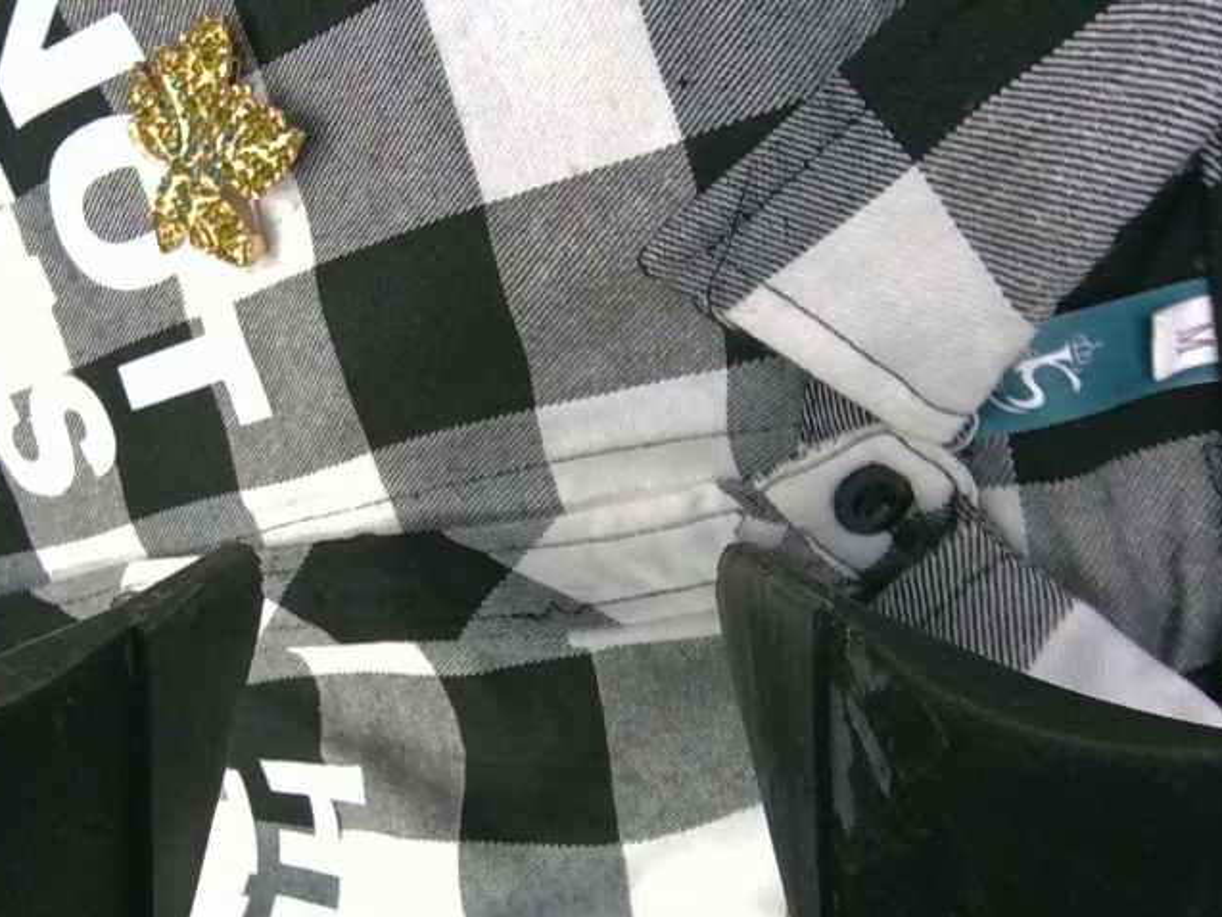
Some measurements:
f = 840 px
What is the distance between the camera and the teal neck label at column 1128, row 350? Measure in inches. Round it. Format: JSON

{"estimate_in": 5}

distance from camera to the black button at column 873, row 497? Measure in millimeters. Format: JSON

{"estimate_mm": 136}

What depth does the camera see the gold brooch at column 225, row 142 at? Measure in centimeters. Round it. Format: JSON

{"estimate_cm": 16}

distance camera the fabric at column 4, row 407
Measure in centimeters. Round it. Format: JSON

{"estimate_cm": 20}

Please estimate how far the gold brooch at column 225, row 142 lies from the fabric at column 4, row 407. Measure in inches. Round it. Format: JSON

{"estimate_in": 4}

